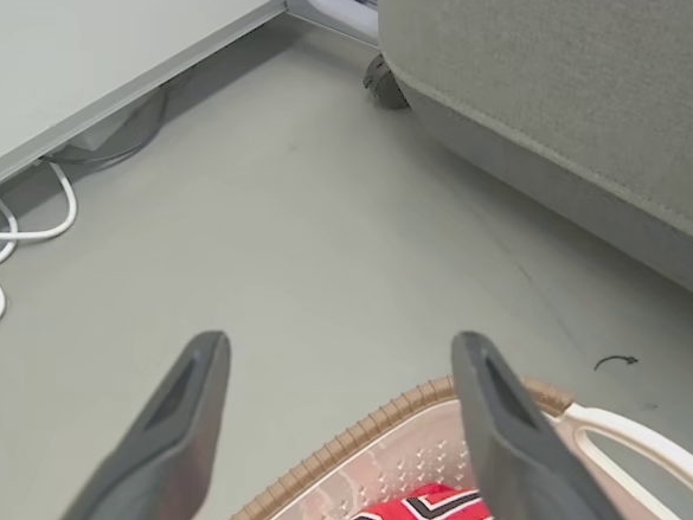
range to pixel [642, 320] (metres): 0.466
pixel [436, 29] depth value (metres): 0.446
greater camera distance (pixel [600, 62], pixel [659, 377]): pixel [659, 377]
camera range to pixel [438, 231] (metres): 0.554
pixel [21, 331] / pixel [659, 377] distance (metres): 0.542
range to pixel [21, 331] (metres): 0.522
